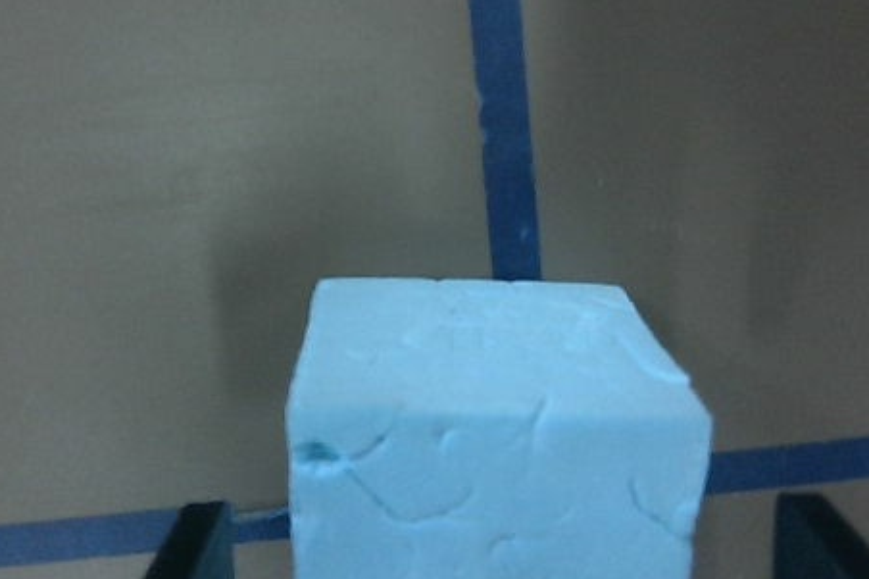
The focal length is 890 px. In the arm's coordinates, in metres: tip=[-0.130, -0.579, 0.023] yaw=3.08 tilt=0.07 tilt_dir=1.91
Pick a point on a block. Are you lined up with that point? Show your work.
Block: pixel (495, 474)
Spot straight below the gripper: (497, 517)
Offset right in the picture ≈ -0.004 m
Offset up in the picture ≈ 0.025 m
Picture right, in the arm's axes = (cos(yaw), sin(yaw)) = (cos(3.08), sin(3.08)) = (-0.998, 0.062)
Picture up, in the arm's axes = (-sin(yaw), cos(yaw)) = (-0.062, -0.998)
Move = offset right × picture right + offset up × picture up = -0.004 × (-0.998, 0.062) + 0.025 × (-0.062, -0.998) = (0.002, -0.025) m
New position = tip + move = (-0.130, -0.579) + (0.002, -0.025) = (-0.128, -0.604) m
Length of the move = √(0.002² + (-0.025)²) = 0.025 m
Lined up (within 0.02 m)? 0.025 ≥ 0.02, so no
